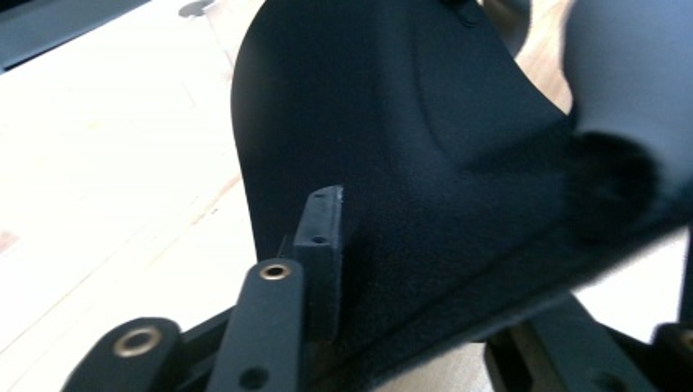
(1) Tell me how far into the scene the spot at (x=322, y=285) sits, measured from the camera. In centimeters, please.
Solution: 7.9
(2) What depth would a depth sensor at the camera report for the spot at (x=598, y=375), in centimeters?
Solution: 4.8
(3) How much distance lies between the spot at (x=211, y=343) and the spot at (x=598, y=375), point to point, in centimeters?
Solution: 6.1
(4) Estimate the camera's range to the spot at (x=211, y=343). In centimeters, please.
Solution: 6.5
